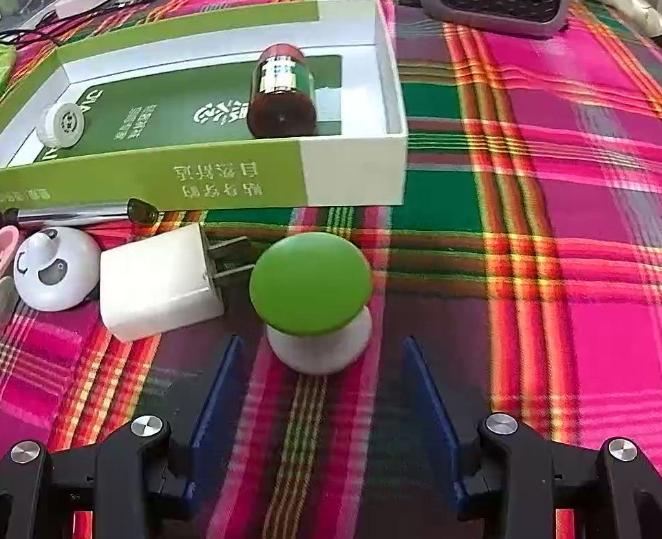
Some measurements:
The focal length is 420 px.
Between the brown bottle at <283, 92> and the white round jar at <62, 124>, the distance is 136mm.
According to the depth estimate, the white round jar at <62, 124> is 195mm from the camera.
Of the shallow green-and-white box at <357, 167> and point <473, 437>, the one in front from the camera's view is point <473, 437>.
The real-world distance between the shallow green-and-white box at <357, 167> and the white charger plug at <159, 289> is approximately 80mm.
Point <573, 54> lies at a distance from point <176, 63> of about 288mm.
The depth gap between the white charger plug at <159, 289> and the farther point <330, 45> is 116mm.
